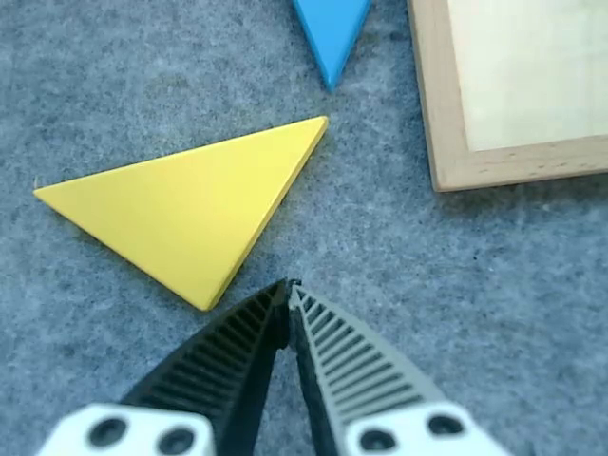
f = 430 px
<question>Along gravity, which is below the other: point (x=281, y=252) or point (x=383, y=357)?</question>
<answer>It's point (x=281, y=252).</answer>
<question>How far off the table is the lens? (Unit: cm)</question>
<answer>It's 12.8 centimetres up.</answer>
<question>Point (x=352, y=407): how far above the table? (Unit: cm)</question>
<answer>Its height is 4.9 centimetres.</answer>
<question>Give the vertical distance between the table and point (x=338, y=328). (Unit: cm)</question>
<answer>It's 2.6 centimetres up.</answer>
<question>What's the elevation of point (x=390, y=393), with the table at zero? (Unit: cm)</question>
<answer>Its height is 4.5 centimetres.</answer>
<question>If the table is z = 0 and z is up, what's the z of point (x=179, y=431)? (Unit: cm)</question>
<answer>Its height is 6.0 centimetres.</answer>
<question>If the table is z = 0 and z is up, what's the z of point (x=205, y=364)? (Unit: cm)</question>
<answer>It's 3.9 centimetres up.</answer>
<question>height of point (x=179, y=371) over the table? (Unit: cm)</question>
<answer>It's 4.3 centimetres up.</answer>
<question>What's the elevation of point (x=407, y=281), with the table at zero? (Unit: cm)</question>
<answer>Its height is 0.0 centimetres.</answer>
